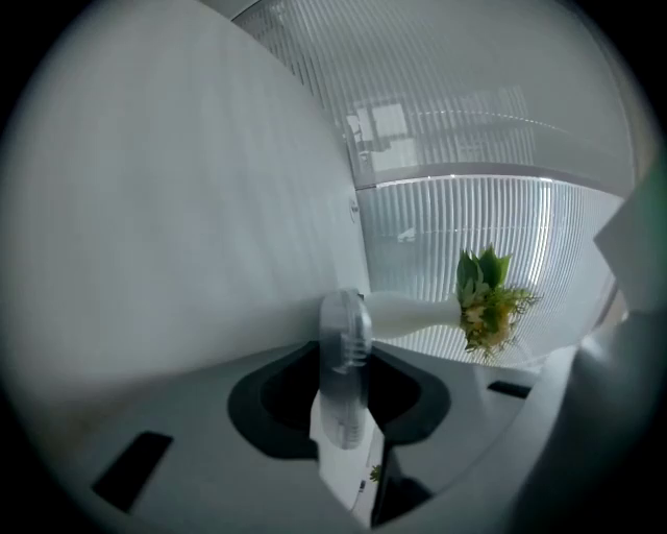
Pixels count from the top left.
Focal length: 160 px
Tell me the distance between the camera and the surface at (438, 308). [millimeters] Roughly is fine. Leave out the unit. 255
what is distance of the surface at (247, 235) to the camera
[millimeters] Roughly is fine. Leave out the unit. 80
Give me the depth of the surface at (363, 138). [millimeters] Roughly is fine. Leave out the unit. 334
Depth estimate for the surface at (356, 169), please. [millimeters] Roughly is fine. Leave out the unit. 375
